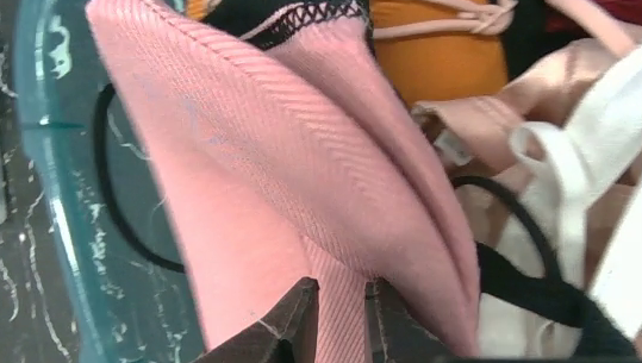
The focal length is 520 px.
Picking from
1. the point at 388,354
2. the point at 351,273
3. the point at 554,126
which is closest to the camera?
the point at 388,354

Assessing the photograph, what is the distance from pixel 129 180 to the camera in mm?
299

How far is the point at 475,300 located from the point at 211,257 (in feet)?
0.294

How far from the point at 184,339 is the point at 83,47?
0.530ft

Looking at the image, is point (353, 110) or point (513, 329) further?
point (513, 329)

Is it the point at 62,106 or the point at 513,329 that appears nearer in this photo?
the point at 513,329

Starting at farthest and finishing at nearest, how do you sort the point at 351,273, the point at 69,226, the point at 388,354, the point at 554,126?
the point at 69,226, the point at 351,273, the point at 554,126, the point at 388,354

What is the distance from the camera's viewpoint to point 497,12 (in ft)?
0.496

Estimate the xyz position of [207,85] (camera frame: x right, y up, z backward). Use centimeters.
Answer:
(-2.7, 2.3, -12.9)

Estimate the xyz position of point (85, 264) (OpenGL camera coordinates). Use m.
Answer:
(-0.092, -0.033, -0.208)

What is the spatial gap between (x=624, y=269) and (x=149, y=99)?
13.2 centimetres

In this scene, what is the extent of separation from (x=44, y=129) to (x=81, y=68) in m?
0.027

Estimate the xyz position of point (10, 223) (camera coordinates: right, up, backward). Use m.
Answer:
(-0.195, -0.027, -0.340)

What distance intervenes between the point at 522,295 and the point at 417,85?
0.229 feet

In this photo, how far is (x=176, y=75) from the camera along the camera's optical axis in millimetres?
132

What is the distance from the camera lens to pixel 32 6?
0.662 ft

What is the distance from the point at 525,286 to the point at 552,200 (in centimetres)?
2.5

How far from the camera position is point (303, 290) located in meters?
0.129

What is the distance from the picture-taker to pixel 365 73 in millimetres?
125

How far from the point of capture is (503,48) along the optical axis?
0.156 metres

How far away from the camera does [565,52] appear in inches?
5.12

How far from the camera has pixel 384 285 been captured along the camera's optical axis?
130 mm

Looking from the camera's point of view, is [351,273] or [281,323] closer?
[281,323]
